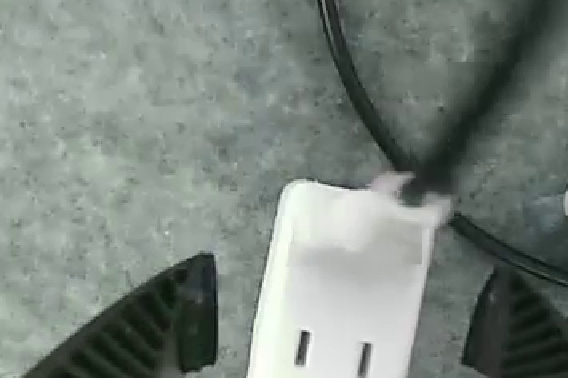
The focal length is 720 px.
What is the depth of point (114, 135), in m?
0.16
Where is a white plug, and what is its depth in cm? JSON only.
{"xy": [349, 252], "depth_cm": 13.5}
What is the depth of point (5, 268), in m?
0.16
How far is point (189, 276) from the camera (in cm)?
12.0
